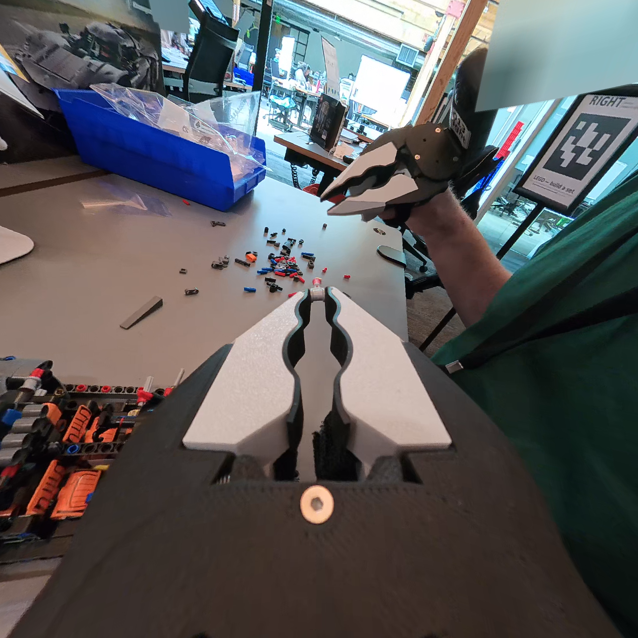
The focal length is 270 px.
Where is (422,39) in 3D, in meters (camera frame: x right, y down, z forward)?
(1.901, -5.113, 4.900)

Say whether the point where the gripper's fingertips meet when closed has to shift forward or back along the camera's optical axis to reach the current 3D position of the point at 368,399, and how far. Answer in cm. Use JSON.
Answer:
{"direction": "back", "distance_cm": 7.8}

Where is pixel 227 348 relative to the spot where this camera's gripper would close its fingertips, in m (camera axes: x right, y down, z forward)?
(-0.032, 0.026, -0.059)

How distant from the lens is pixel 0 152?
395mm

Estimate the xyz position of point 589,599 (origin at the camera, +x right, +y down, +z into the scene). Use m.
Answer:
(0.042, 0.044, 0.042)

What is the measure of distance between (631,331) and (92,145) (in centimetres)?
73.5

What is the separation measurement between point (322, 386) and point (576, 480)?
0.663ft

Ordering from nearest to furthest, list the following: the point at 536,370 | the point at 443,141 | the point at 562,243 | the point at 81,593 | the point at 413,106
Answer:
the point at 81,593
the point at 536,370
the point at 562,243
the point at 443,141
the point at 413,106

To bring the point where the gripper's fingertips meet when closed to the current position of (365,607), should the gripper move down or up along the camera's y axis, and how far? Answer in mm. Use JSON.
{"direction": "down", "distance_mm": 57}

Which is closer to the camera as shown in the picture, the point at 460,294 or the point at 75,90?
the point at 460,294

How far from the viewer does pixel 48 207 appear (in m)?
0.365

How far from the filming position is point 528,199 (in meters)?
0.937

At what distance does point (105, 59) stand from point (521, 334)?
78.9cm

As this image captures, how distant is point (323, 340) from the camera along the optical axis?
33.8 cm

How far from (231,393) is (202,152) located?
496 mm

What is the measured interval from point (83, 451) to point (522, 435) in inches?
12.20

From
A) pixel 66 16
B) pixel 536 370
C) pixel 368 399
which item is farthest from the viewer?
pixel 66 16

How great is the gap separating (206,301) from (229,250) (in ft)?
0.428

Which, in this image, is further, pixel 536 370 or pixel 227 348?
pixel 536 370

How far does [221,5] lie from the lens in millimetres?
4811

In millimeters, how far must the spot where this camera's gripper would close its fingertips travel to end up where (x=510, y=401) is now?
211

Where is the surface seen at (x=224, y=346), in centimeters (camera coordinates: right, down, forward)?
(-3.3, 1.0, 9.4)

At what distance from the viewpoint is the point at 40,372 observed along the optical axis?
0.548 ft

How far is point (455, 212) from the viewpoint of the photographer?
36.3cm

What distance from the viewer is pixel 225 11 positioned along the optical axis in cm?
494.5

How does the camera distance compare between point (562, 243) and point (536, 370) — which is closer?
point (536, 370)

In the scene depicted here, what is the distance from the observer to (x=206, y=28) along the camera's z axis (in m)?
1.670
